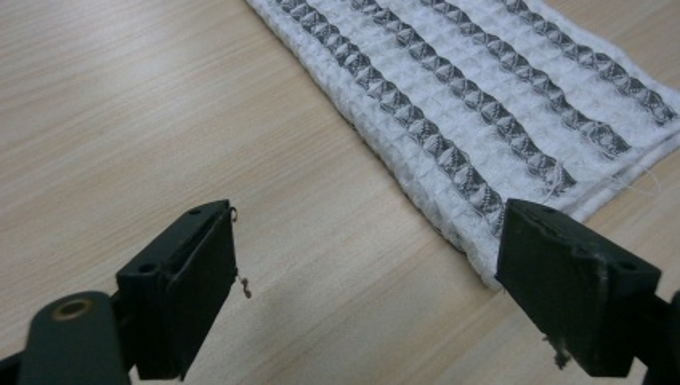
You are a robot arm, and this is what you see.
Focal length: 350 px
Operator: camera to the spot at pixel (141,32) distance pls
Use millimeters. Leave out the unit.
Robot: 193
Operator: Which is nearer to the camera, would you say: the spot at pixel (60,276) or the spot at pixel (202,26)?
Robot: spot at pixel (60,276)
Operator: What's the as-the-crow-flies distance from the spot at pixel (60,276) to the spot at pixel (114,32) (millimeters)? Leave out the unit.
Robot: 140
